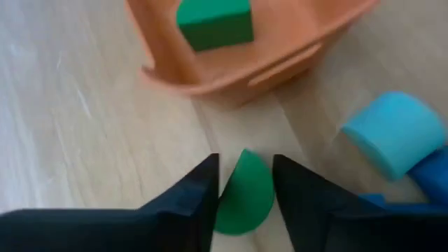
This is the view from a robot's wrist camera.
Between the light blue block at pixel x=395, y=133 and the green half-round block at pixel x=241, y=196, which lies closer to the gripper fingers?
the green half-round block
